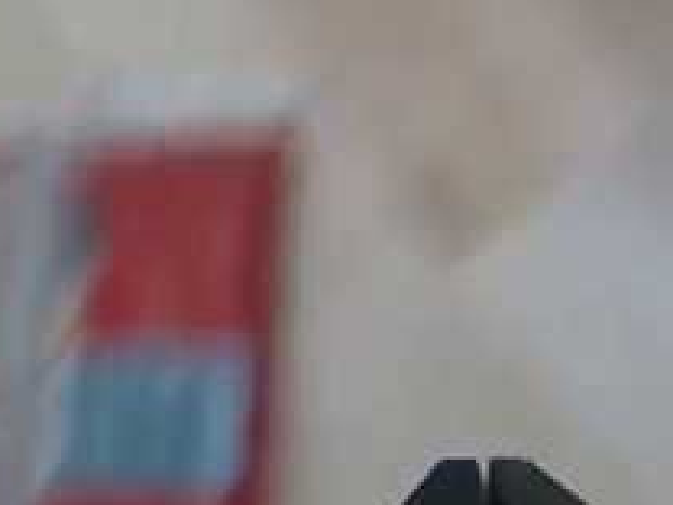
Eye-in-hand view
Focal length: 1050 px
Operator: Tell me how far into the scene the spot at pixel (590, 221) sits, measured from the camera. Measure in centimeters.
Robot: About 21.3 centimetres.
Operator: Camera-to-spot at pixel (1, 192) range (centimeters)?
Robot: About 25.4 centimetres.
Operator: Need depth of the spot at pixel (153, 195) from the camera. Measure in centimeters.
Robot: About 24.1 centimetres.
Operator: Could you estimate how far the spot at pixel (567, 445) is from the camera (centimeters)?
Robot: About 20.3 centimetres.
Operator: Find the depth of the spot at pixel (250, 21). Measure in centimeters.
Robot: About 24.6 centimetres.
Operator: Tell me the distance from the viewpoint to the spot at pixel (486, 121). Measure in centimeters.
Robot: About 22.4 centimetres.
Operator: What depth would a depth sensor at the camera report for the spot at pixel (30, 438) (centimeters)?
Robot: About 23.1 centimetres.
